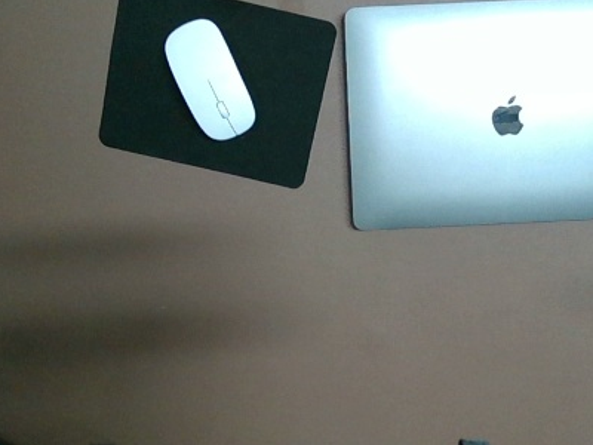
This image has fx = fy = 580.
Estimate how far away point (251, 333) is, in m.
0.605
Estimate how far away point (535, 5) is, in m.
0.534
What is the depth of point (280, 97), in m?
0.555
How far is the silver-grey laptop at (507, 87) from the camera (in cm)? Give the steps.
Real size ≈ 20.9 cm
Opposite edges: (504, 2), (514, 221)
Size in the image = √((514 − 504)² + (221 − 2)²) = 219 px
Distance from the camera = focal length × real size / size in the image = 580 × 20.9 / 219 = 55.4 cm
